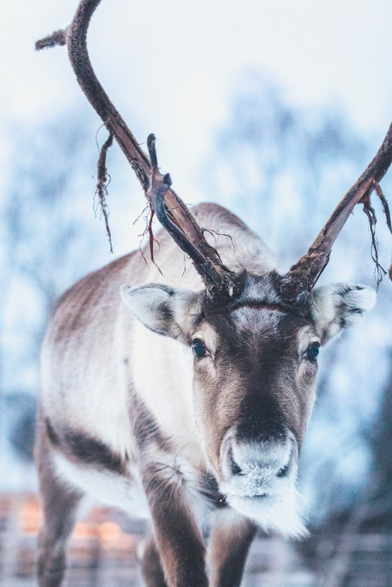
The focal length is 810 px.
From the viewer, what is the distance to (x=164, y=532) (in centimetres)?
326

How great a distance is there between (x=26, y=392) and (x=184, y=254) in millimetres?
11102

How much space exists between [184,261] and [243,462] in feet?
5.12

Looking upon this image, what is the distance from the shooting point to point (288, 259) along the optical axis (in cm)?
960

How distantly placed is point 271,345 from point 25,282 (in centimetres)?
1071

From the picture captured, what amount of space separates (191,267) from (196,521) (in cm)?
117

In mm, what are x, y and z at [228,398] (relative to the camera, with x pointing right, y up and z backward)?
(113, -363, -2784)

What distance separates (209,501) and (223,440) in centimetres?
88

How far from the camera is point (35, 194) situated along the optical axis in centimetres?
1310

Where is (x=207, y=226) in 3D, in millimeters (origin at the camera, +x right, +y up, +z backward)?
(59, 336, -4072)

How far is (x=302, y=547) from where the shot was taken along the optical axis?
15.8 meters

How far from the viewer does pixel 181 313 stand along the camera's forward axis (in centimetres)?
326

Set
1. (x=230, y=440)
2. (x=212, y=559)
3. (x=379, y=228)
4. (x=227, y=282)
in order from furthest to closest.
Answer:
(x=379, y=228)
(x=212, y=559)
(x=227, y=282)
(x=230, y=440)

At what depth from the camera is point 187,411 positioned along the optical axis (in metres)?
3.41

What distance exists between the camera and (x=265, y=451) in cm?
249

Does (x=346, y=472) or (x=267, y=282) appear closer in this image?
(x=267, y=282)

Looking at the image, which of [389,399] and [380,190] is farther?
[389,399]

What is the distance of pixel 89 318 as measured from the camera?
4802 millimetres

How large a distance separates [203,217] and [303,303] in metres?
1.21

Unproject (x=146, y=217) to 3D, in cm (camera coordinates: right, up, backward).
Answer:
(-20, 30, -322)

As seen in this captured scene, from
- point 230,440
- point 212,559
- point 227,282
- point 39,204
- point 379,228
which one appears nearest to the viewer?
point 230,440

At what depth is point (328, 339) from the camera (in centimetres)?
346
